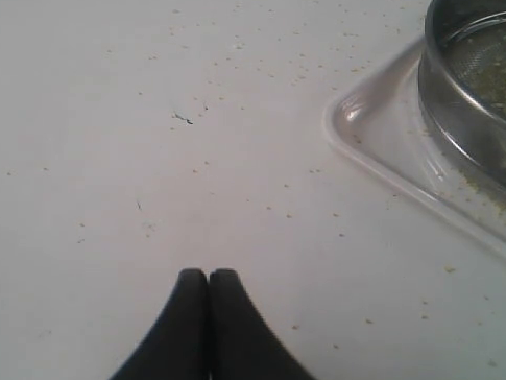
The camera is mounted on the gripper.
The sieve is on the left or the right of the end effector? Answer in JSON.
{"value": "right"}
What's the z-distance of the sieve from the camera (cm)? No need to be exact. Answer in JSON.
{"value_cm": 25}
